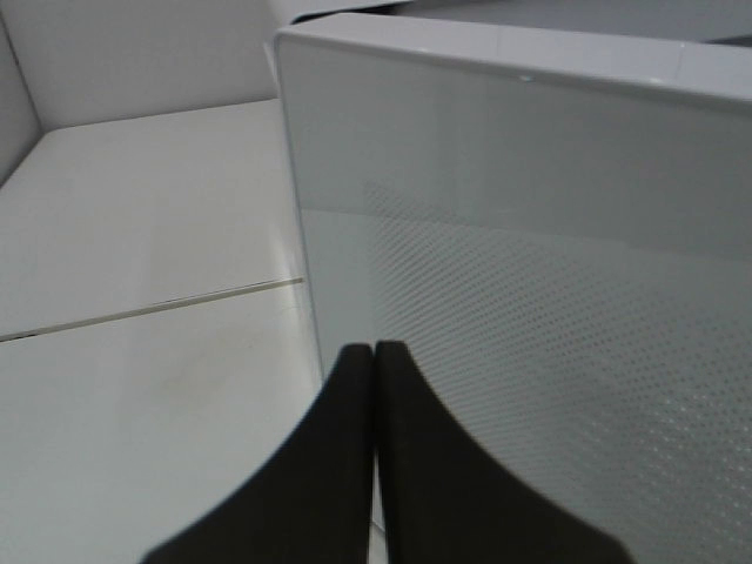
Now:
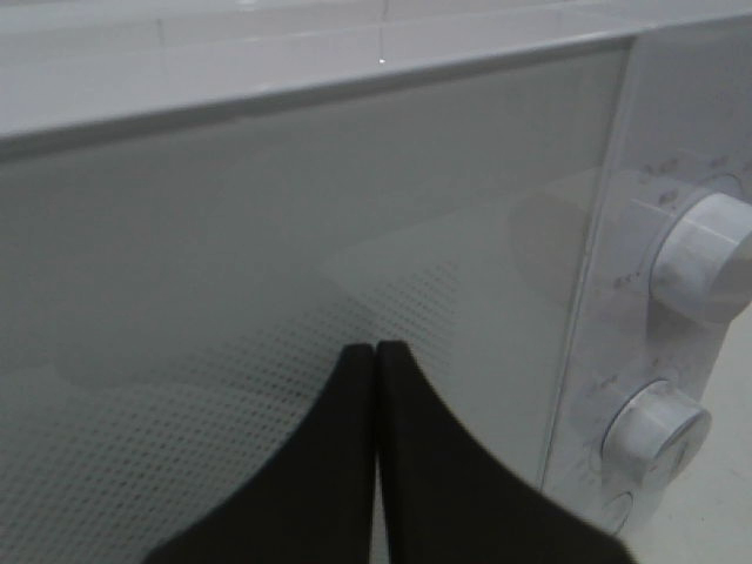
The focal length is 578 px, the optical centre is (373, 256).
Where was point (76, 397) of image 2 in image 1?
out of view
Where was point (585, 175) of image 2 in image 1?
out of view
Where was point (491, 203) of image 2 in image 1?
out of view
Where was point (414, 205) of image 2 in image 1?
out of view
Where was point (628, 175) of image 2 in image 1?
out of view
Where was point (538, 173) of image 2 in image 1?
out of view
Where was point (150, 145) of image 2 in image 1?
out of view
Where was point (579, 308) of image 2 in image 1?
out of view
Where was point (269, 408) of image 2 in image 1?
out of view
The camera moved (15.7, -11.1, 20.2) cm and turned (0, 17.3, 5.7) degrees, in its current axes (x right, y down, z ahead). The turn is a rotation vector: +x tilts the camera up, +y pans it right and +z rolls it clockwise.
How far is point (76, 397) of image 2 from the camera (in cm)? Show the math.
In image 1: out of view, so can't triangulate
Depth by eye ≈ 9.3 cm
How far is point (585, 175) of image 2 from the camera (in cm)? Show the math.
In image 1: out of view, so can't triangulate
Depth by eye ≈ 13.8 cm
